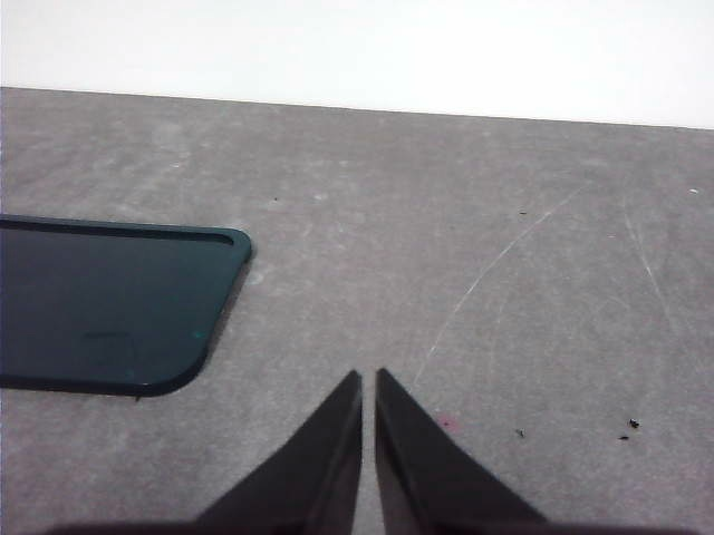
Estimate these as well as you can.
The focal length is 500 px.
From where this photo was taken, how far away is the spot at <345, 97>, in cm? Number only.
67.0
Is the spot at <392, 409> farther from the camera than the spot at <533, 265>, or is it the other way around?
spot at <533, 265>
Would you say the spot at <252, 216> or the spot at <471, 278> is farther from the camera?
spot at <252, 216>
